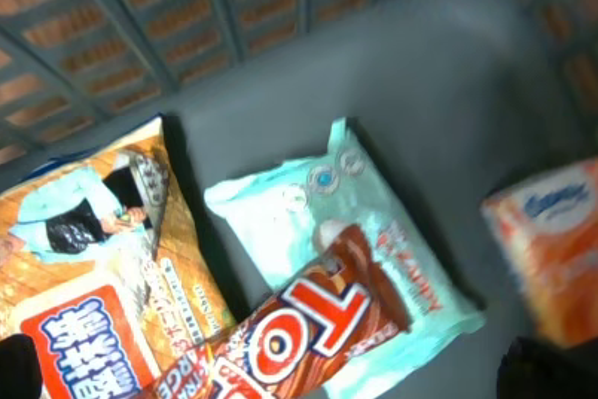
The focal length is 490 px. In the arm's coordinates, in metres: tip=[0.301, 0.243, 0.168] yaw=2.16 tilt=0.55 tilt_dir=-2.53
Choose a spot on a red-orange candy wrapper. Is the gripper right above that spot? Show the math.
Red-orange candy wrapper: at (336, 313)
Where the gripper would land: (266, 295)
Offset right in the picture ≈ 0.030 m
Offset up in the picture ≈ -0.007 m
Picture right, in the arm's axes = (cos(yaw), sin(yaw)) = (cos(2.16), sin(2.16)) = (-0.556, 0.831)
Picture up, in the arm's axes = (-sin(yaw), cos(yaw)) = (-0.831, -0.556)
Move = offset right × picture right + offset up × picture up = 0.030 × (-0.556, 0.831) + (-0.007) × (-0.831, -0.556) = (-0.011, 0.029) m
New position = tip + move = (0.301, 0.243) + (-0.011, 0.029) = (0.290, 0.272) m
Length of the move = √((-0.011)² + 0.029²) = 0.031 m
Lined up (within 0.02 m)? 0.031 ≥ 0.02, so no
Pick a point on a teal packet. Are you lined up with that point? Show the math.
Teal packet: at (289, 206)
Where the gripper would land: (266, 295)
Offset right in the picture ≈ 0.009 m
Offset up in the picture ≈ 0.039 m
Picture right, in the arm's axes = (cos(yaw), sin(yaw)) = (cos(2.16), sin(2.16)) = (-0.556, 0.831)
Picture up, in the arm's axes = (-sin(yaw), cos(yaw)) = (-0.831, -0.556)
Move = offset right × picture right + offset up × picture up = 0.009 × (-0.556, 0.831) + 0.039 × (-0.831, -0.556) = (-0.037, -0.014) m
New position = tip + move = (0.301, 0.243) + (-0.037, -0.014) = (0.264, 0.229) m
Length of the move = √((-0.037)² + (-0.014)²) = 0.040 m
Lined up (within 0.02 m)? 0.040 ≥ 0.02, so no
